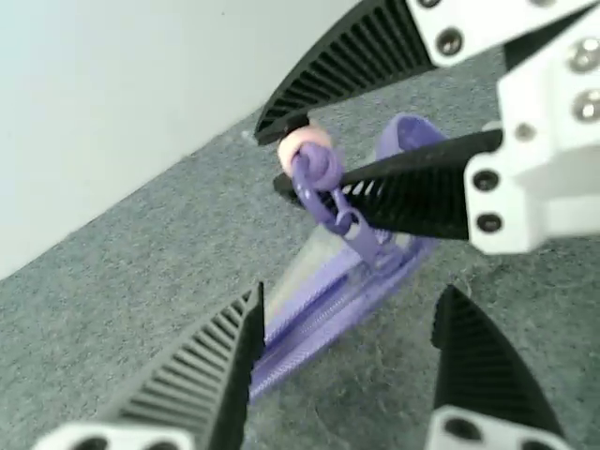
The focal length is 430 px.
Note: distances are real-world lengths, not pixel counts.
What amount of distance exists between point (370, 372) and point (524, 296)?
11.8 cm

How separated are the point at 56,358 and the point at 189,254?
4.78 inches

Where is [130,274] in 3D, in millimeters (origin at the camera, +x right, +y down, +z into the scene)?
(-132, 43, 349)

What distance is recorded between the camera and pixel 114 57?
448 mm

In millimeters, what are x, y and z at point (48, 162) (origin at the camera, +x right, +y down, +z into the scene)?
(-249, -60, 438)

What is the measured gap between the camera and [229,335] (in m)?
0.11

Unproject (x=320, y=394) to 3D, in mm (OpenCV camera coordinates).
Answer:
(18, 111, 275)

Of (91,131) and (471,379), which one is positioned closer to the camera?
(471,379)

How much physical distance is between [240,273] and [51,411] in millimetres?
159

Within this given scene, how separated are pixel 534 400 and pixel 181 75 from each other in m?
0.49

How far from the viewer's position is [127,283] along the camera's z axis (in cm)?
34.4

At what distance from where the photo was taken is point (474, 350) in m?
0.10

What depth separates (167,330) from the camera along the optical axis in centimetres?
31.5

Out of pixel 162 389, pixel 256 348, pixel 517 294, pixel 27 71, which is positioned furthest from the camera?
pixel 27 71

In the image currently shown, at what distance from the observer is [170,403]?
83 millimetres

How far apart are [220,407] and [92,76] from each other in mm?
450

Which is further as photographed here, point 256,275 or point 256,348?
point 256,275

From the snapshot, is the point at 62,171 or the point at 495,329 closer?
the point at 495,329

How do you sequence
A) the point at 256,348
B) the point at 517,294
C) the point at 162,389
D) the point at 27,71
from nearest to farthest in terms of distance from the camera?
the point at 162,389, the point at 256,348, the point at 517,294, the point at 27,71

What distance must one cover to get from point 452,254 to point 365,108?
6.84 inches

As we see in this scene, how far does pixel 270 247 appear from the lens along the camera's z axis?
1.120 ft

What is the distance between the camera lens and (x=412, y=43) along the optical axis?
0.11 m

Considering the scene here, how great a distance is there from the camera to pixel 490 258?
0.31 metres
